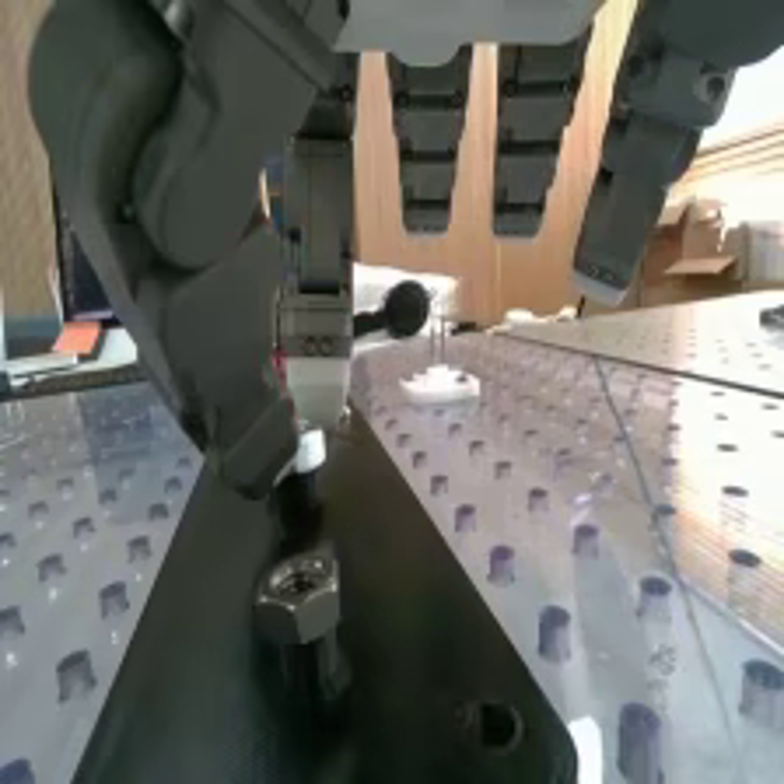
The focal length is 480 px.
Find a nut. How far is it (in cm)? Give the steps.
Location: (299, 603)
Edges: (257, 598), (337, 598)
Apparent size = 337 - 257 = 80 px
Physical size ~ 1.3 cm
Distance from the camera = focal length * physical size / apparent size = 480 * 1.3 / 80 = 7.8 cm
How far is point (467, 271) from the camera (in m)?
2.809
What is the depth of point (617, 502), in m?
0.143
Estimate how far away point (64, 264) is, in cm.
102.6
